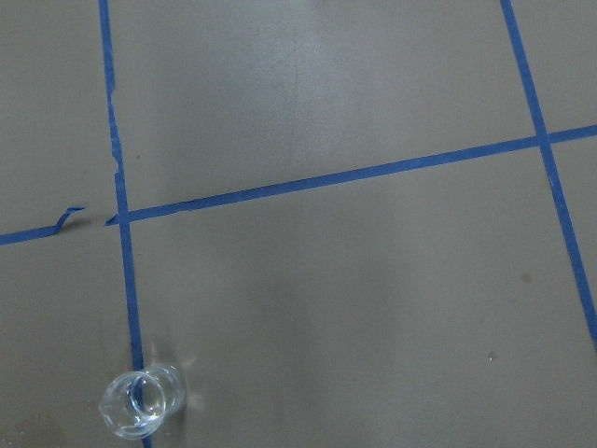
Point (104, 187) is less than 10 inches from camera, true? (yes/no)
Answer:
No.
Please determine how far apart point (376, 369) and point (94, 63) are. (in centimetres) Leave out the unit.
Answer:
40.5
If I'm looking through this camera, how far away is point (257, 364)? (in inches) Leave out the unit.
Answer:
15.1
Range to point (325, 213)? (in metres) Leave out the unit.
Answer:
0.401
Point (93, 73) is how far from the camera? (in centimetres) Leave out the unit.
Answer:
43.6
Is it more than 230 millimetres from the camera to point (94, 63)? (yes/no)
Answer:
Yes.
